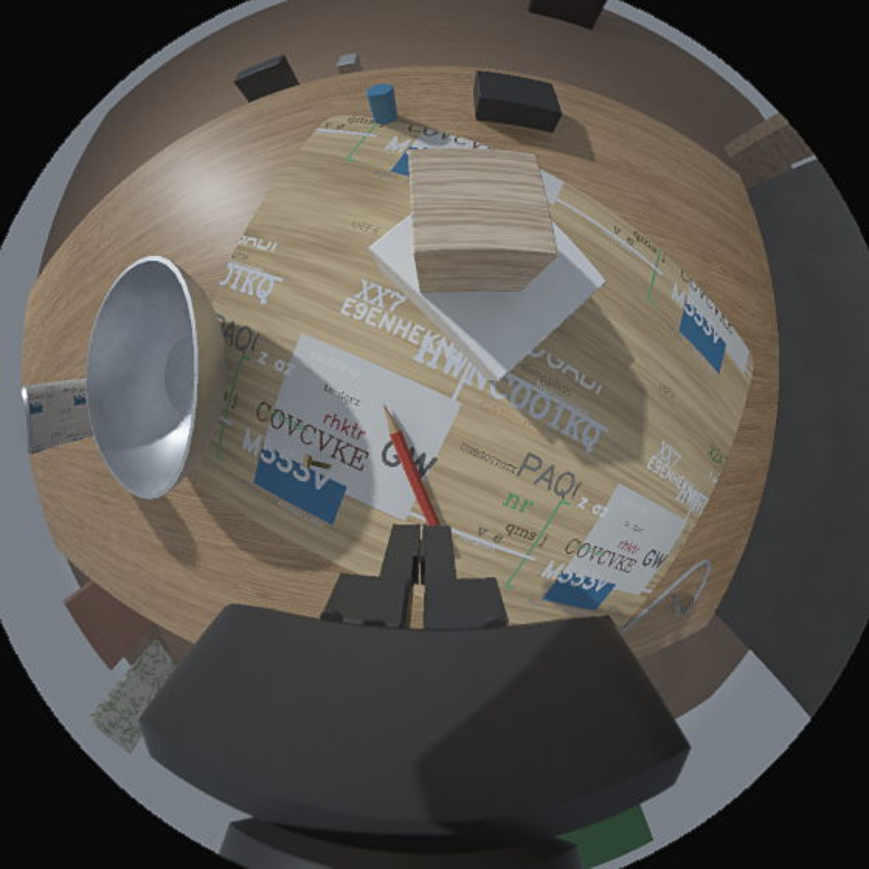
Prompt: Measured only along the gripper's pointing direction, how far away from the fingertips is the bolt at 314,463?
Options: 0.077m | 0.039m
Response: 0.077m

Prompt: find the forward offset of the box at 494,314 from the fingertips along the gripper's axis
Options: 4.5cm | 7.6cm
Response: 4.5cm

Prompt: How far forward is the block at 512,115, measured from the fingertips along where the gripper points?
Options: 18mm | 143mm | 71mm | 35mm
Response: 71mm

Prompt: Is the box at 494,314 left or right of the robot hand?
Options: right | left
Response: right

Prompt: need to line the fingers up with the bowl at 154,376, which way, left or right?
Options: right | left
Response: left

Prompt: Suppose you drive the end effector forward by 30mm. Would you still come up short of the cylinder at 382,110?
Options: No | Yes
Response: Yes

